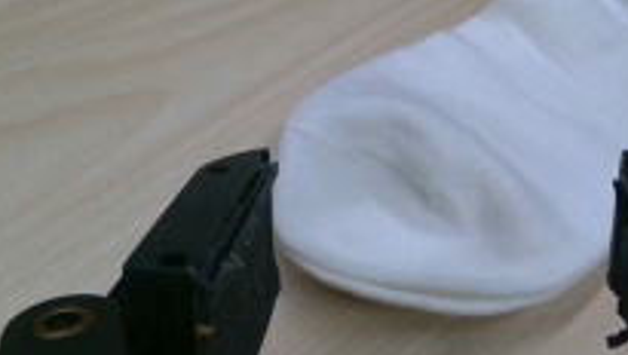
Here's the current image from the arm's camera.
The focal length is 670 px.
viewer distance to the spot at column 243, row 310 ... 0.085m.
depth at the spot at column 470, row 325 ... 0.160m.
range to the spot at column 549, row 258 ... 0.159m.
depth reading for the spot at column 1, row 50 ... 0.198m.
